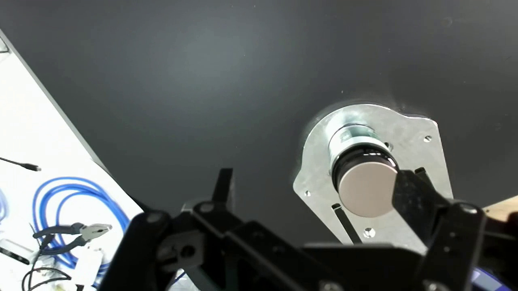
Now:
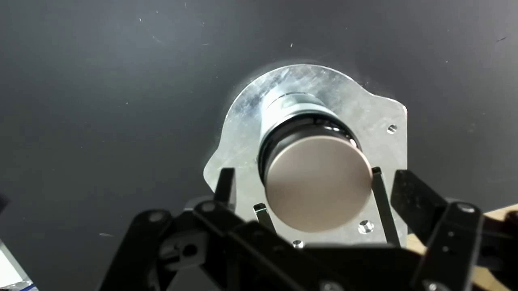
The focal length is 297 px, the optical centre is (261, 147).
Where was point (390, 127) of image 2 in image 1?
[426, 137]
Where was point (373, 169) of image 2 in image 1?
[416, 170]
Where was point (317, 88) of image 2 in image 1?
[365, 119]
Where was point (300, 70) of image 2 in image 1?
[350, 109]
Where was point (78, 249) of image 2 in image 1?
hidden
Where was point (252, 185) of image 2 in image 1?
[328, 191]
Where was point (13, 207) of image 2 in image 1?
hidden
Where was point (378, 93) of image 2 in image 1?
[413, 112]
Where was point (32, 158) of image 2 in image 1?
[181, 190]
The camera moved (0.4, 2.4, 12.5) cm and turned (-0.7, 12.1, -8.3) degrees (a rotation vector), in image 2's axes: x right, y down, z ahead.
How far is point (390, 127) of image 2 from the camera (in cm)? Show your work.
In image 1: (426, 137)
Lens distortion: small
Corrected for the turn = (426, 137) rotated by (0.7, -12.1, 8.3) degrees = (352, 152)
Parallax in x = 352 − 390 = -38 px
Pixels from centre = 352 − 261 = 91 px
Depth = (focal length × move right − pixels from centre × move ahead) ÷ parallax = (297 × 0.4 − 91 × 12.5) ÷ (-38) = (118.8 − 1137.5) ÷ (-38) = -1018.7 ÷ (-38) = 26.8 cm
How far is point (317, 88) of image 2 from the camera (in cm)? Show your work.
In image 1: (365, 119)
Lens distortion: small
Corrected for the turn = (365, 119) rotated by (0.7, -12.1, 8.3) degrees = (302, 127)
Parallax in y = 127 − 88 = 39 px
Pixels from centre = 127 − 147 = -20 px
Depth = (focal length × move down − pixels from centre × move ahead) ÷ parallax = (297 × 2.4 − (-20) × 12.5) ÷ 39 = (712.8 − (-250)) ÷ 39 = 962.8 ÷ 39 = 24.7 cm
